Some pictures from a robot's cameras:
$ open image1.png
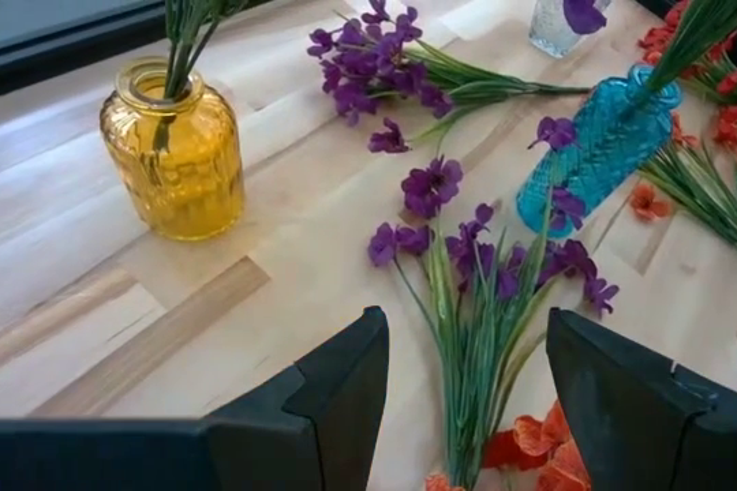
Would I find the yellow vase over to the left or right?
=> Left.
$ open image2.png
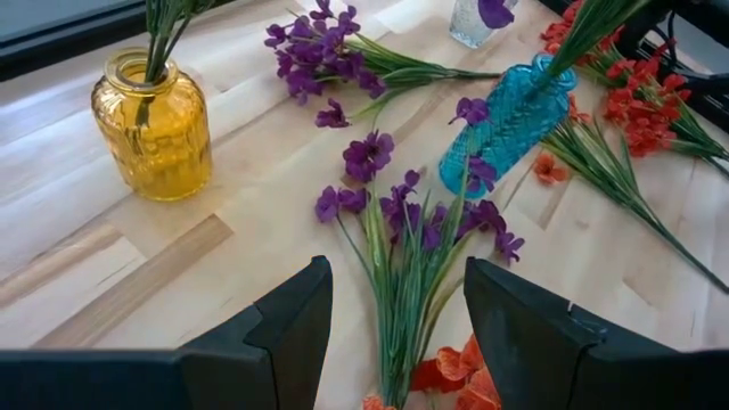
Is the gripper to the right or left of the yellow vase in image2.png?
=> Right.
